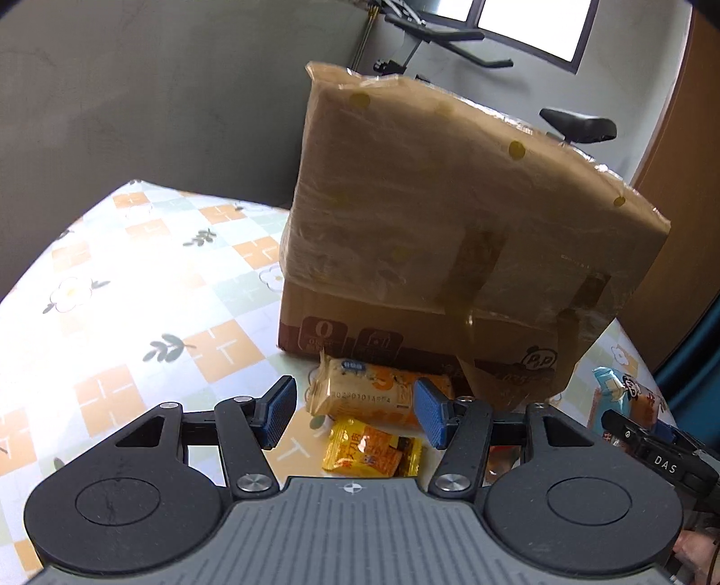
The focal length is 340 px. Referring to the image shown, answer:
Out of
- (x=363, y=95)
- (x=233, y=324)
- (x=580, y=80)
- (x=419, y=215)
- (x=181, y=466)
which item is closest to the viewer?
(x=181, y=466)

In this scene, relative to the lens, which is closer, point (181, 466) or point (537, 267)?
point (181, 466)

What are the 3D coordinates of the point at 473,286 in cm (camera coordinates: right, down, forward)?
(7.5, -1.4, 22.7)

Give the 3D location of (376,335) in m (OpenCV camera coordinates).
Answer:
(0.010, 0.022, 0.270)

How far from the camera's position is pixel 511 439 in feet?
0.305

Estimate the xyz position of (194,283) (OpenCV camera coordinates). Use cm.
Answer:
(-17.7, -2.4, 33.1)

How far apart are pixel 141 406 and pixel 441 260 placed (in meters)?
0.244

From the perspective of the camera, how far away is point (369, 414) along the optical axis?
0.830 ft

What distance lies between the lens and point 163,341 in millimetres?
267

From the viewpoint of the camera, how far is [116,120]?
2.200ft

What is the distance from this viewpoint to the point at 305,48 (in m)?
1.010

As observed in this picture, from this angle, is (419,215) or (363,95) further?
(419,215)

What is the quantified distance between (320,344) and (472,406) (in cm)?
19.4

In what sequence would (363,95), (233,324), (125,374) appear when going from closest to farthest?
(363,95) < (125,374) < (233,324)

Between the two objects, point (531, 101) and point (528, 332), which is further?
point (531, 101)

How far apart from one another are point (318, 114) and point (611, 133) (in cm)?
89.0

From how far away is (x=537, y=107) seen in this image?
0.966 metres

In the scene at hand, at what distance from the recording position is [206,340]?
0.931 feet

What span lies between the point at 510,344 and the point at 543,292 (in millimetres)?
62

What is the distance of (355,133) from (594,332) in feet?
0.860

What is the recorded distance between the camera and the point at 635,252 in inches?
7.64

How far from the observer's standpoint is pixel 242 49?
83.7 cm

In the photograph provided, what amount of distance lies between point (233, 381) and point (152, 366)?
0.074 m
